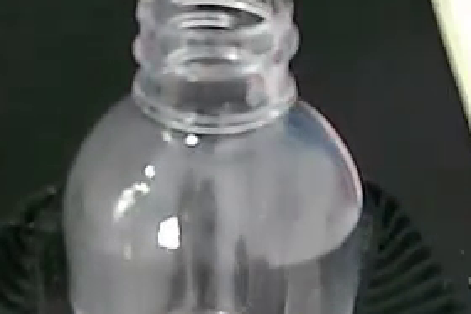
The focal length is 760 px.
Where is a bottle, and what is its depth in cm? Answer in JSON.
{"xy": [216, 239], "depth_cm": 10.8}
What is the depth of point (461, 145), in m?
0.272
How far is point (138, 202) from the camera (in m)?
0.109
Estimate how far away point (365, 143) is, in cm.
26.6
